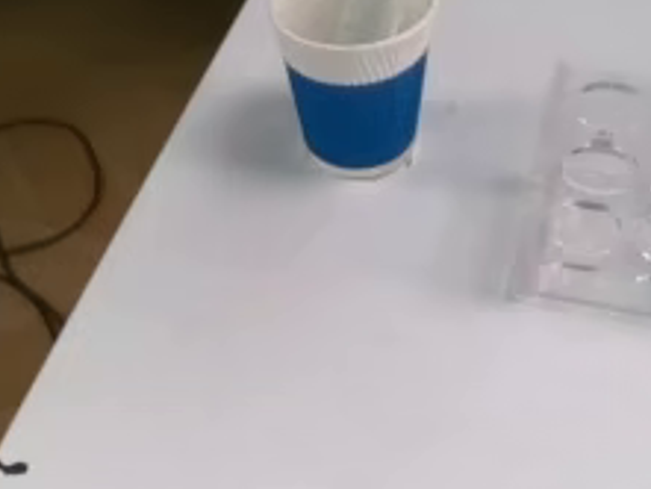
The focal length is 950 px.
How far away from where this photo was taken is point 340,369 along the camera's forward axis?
16.63 inches

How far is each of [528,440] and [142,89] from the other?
146.5cm

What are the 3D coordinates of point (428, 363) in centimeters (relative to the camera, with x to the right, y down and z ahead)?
(4.5, 5.3, 42.0)

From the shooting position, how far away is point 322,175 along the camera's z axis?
1.643 ft

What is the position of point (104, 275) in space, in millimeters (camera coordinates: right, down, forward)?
(-110, 16, 468)

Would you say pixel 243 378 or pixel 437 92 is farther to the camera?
pixel 437 92

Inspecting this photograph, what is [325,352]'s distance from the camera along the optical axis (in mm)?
429

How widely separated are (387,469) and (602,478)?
0.278 feet

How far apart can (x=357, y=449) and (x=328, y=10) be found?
20.5 cm

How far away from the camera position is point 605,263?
42.7 cm

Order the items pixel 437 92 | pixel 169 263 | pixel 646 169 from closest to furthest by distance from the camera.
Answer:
1. pixel 646 169
2. pixel 169 263
3. pixel 437 92

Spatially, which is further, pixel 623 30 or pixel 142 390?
pixel 623 30

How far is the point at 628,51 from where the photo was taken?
0.543m

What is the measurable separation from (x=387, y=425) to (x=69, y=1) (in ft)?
5.701

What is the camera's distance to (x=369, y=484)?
0.384 metres

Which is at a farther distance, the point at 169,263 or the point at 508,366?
the point at 169,263

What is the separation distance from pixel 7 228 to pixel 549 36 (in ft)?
3.924

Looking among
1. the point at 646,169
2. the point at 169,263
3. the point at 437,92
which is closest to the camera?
the point at 646,169

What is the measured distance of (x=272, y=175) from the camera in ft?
1.655

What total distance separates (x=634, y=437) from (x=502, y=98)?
0.210 m

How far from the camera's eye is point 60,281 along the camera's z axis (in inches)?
58.64

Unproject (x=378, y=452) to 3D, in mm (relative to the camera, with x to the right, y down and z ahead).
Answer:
(22, 87, 394)

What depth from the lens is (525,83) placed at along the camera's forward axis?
0.532m
